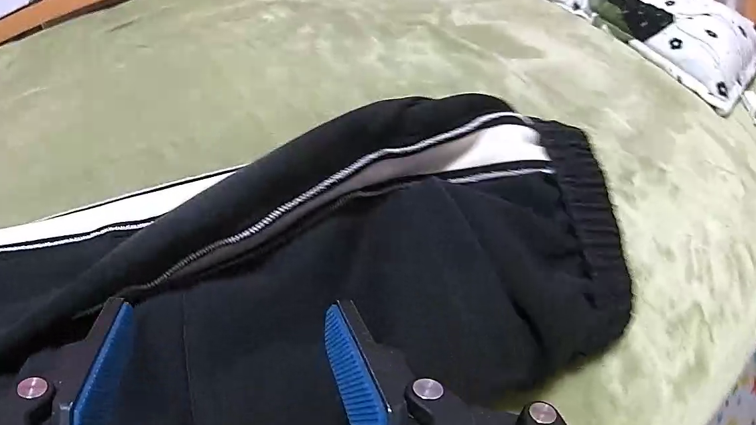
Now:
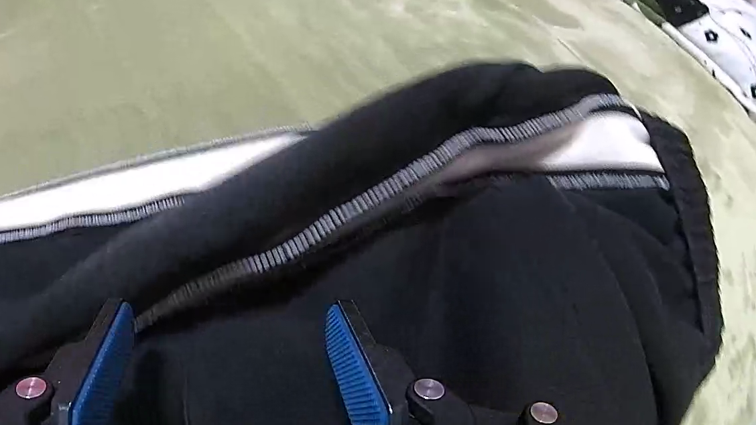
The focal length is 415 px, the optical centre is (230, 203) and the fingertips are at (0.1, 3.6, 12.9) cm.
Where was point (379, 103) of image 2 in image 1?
[309, 134]
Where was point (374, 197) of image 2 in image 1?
[307, 198]
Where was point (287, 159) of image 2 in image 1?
[248, 176]
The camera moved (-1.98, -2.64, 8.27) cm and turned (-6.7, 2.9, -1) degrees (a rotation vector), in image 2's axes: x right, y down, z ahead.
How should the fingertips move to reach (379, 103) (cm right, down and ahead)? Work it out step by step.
Match in image 1: (309, 134)
Lens distortion: too large to triangulate
Depth by eye ≈ 13.6 cm
Right of the camera ≈ 5.2 cm
Down from the camera ≈ -3.5 cm
From the fingertips = (right, down, depth) - fingertips = (5.2, -3.5, 13.6) - (0.1, 3.6, 12.9) = (5.1, -7.1, 0.7) cm
Between the fingers? no
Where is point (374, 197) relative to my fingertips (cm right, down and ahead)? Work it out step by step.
Match in image 1: (307, 198)
Lens distortion: small
With the camera's turn undone = (307, 198) rotated by (6.7, -2.9, 1) degrees = (286, 151)
Parallax in x = 286 - 374 = -88 px
Pixels from centre = 286 - 230 = 56 px
Depth = (focal length * move right - pixels from centre * move ahead) / parallax = (415 * (-1.98) - 56 * 8.27) / (-88) = (-821.7 - 463.12) / (-88) = -1284.82 / (-88) = 14.6 cm
Right of the camera ≈ 5.3 cm
Down from the camera ≈ -0.2 cm
From the fingertips = (right, down, depth) - fingertips = (5.3, -0.2, 14.6) - (0.1, 3.6, 12.9) = (5.2, -3.8, 1.7) cm
Between the fingers? no
